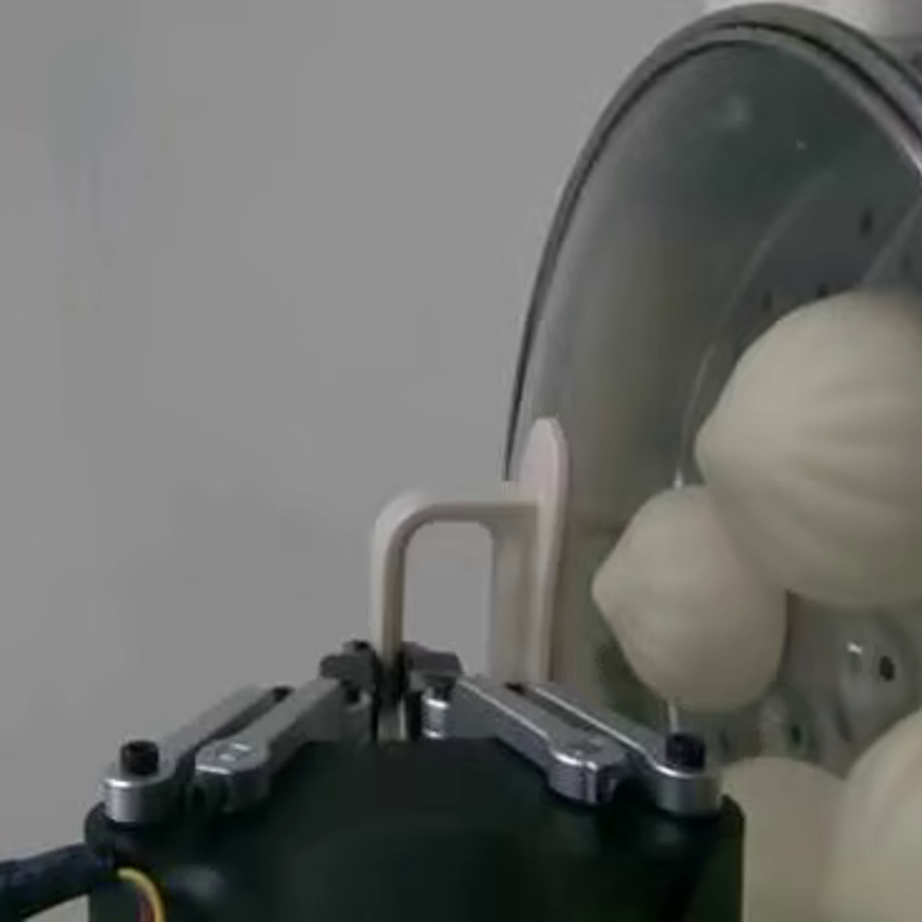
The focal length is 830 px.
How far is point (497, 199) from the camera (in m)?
0.515
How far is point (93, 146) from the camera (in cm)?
51.5
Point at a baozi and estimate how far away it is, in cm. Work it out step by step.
Pixel: (695, 612)
Edges: (630, 527), (756, 695)
Apparent span = √((756 − 630)² + (695 − 527)²) = 210 px
Physical span ≈ 6.6 cm
Depth = focal length × physical span / apparent span = 830 × 6.6 / 210 = 26.1 cm
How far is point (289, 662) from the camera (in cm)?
57.9
